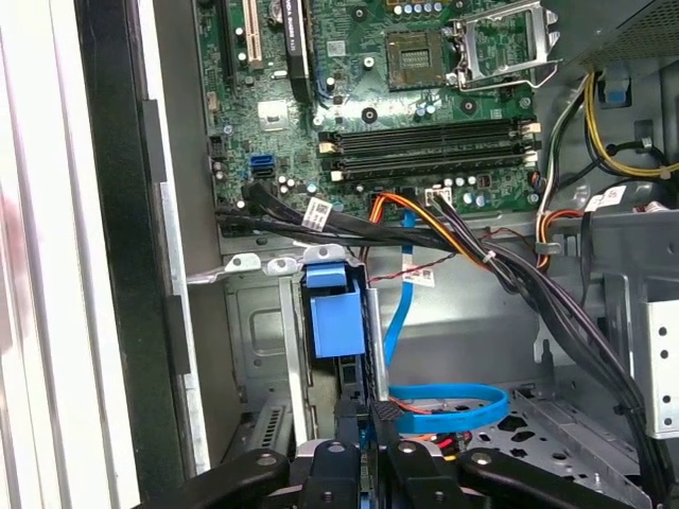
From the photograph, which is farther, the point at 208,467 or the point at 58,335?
the point at 58,335

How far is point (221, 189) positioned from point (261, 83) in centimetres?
8.4

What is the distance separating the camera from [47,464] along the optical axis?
1.115 feet

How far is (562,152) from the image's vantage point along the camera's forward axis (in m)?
0.325

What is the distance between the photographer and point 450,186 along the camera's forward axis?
30.7cm

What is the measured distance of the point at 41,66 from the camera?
0.324 meters

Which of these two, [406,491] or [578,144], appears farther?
[578,144]

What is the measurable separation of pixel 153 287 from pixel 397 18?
0.878 feet

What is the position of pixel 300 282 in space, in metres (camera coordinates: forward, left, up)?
(0.182, 0.016, -0.010)

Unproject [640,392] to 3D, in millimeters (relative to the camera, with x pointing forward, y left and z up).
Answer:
(202, -147, -65)

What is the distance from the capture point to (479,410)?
172 mm

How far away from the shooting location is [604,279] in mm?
256

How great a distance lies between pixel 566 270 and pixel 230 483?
25.8 centimetres

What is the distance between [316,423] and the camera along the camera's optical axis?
0.185 metres

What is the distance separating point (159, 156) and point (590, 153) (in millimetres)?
285

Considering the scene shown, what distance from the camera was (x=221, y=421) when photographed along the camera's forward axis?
260 mm

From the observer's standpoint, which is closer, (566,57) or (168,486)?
(168,486)

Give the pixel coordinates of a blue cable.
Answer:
(454,422)
